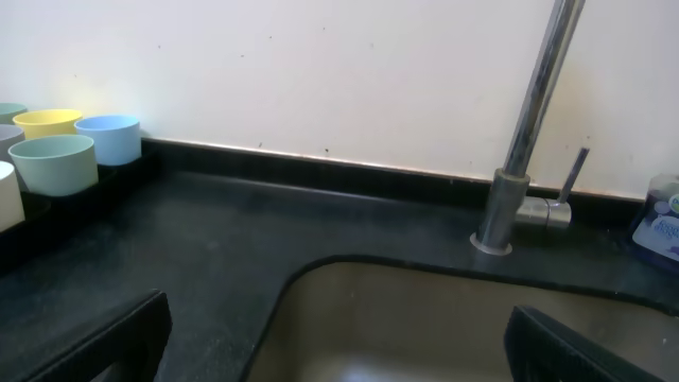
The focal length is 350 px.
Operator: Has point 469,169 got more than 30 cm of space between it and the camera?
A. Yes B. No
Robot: A
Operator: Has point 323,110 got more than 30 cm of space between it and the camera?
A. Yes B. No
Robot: A
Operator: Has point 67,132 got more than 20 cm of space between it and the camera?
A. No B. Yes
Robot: B
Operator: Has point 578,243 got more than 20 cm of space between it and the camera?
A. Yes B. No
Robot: A
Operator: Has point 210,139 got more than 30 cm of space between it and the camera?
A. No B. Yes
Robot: B
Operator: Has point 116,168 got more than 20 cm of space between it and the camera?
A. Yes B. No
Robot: A
